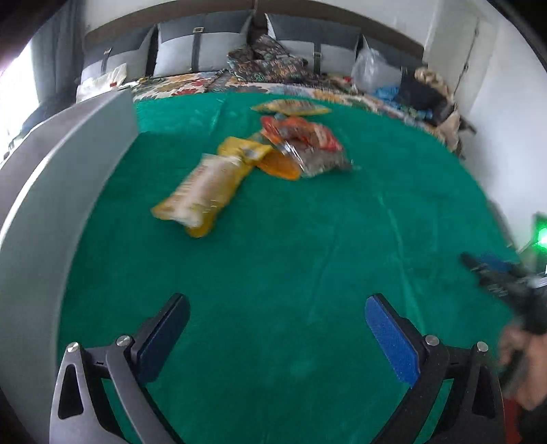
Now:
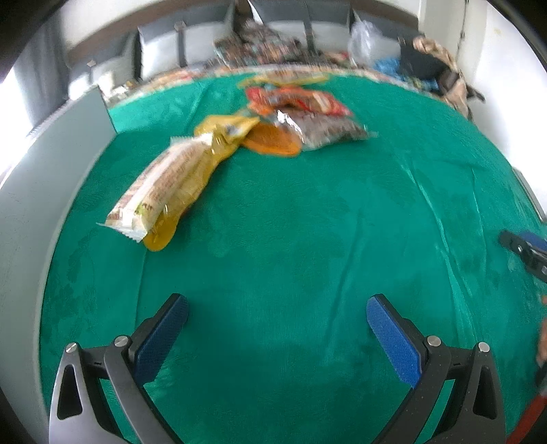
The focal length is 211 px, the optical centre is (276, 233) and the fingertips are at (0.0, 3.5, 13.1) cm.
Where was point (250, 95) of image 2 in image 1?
[264, 123]
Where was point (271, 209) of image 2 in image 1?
[276, 219]
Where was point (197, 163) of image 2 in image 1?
[228, 178]
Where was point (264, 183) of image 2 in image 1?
[271, 198]
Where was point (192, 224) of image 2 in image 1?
[220, 223]
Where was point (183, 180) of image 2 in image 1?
[220, 190]
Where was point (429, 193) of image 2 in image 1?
[395, 217]
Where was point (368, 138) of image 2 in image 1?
[352, 171]
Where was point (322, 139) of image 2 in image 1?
[317, 170]
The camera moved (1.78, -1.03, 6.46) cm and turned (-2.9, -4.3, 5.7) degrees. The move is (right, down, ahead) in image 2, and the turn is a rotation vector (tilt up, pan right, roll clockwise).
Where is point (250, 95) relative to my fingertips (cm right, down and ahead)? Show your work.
Same point in image 1: (264, 123)
Lens distortion: too large to triangulate
Depth by eye ≈ 21.8 cm
Right of the camera ≈ -3.2 cm
Down from the camera ≈ -17.1 cm
From the fingertips = (right, down, depth) - fingertips = (-3.2, -17.1, 21.8) - (0.0, 3.5, 13.1) = (-3.2, -20.6, 8.7) cm
Between the fingers? no
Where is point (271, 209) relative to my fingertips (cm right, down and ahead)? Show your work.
Same point in image 1: (276, 219)
Lens distortion: small
With the camera's turn undone = (276, 219) rotated by (2.9, 4.3, -5.7) degrees = (290, 207)
Parallax in x = 290 - 271 = 19 px
Pixels from centre = 290 - 276 = 14 px
Depth = (focal length · move right - pixels from centre · move ahead) / parallax = (211 · 1.78 - 14 · 6.46) / 19 = (375.58 - 90.44) / 19 = 285.14 / 19 = 15.0 cm
Right of the camera = (x - centre x) · depth / focal length = (271 - 276) · 15.0 / 211 = -0.4 cm
Down from the camera = (y - centre y) · depth / focal length = (209 - 233) · 15.0 / 211 = -1.7 cm
From the fingertips = (right, down, depth) - fingertips = (-0.4, -1.7, 15.0) - (0.0, 3.5, 13.1) = (-0.4, -5.2, 1.9) cm
Between the fingers? no
